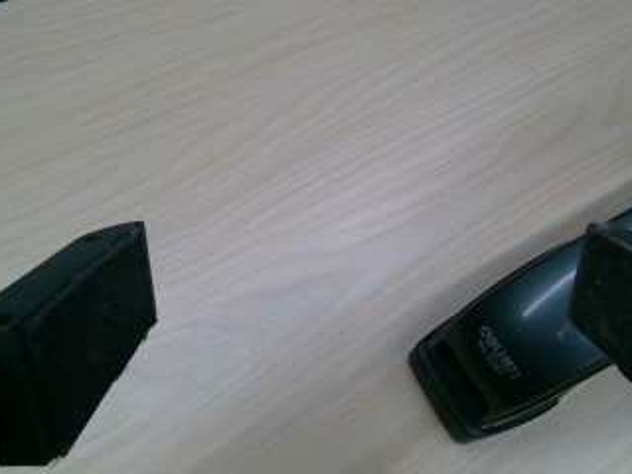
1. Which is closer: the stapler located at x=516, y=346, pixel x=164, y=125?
stapler located at x=516, y=346
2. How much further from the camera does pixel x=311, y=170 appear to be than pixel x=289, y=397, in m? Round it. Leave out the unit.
0.07
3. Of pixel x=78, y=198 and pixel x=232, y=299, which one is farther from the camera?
pixel x=78, y=198
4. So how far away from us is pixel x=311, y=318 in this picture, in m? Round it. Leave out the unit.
0.21
